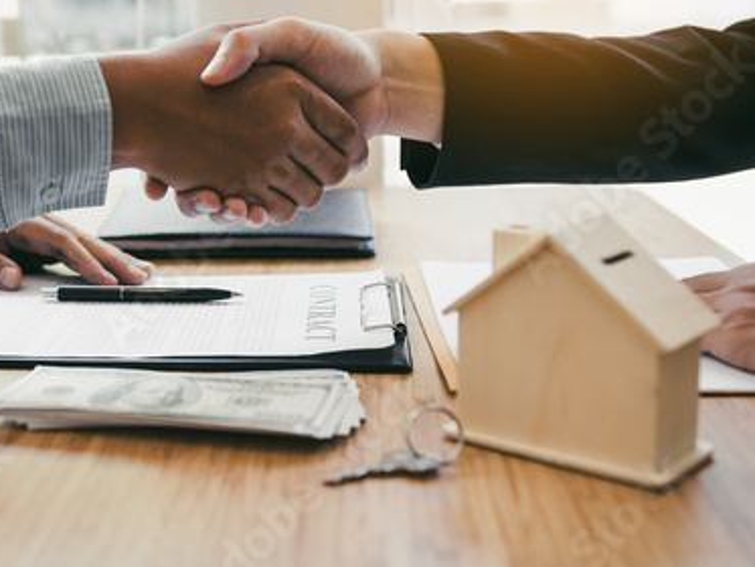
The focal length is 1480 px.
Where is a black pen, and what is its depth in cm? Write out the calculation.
Position in the image: (136, 294)
Edges: (43, 292), (239, 294)
Size in pixels = √((239 - 43)² + (294 - 292)²) = 196 px
Real size ≈ 11.9 cm
Distance = focal length × real size / size in pixels = 1480 × 11.9 / 196 = 89.9 cm
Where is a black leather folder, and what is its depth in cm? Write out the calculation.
Position in the image: (243, 239)
Edges: (100, 231), (373, 231)
Size in pixels = 373 - 100 = 273 px
Real size ≈ 19.6 cm
Distance = focal length × real size / size in pixels = 1480 × 19.6 / 273 = 106.3 cm
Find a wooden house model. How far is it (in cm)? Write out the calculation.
Position in the image: (583, 357)
Edges: (494, 256), (689, 470)
Size in pixels = √((689 - 494)² + (470 - 256)²) = 290 px
Real size ≈ 12.8 cm
Distance = focal length × real size / size in pixels = 1480 × 12.8 / 290 = 65.3 cm
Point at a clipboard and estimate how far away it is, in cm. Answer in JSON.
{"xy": [211, 361], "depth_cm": 77.6}
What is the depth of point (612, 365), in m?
0.642
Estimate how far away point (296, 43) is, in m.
0.980
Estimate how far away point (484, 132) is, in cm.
96.9
